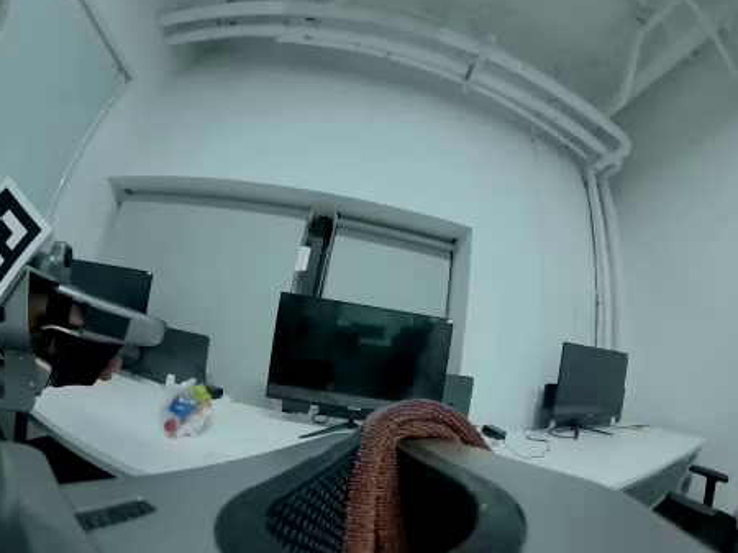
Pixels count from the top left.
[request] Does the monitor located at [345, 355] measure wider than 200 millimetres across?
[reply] yes
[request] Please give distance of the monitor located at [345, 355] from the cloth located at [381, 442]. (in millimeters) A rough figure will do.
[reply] 750
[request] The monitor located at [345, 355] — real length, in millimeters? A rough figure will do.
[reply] 613
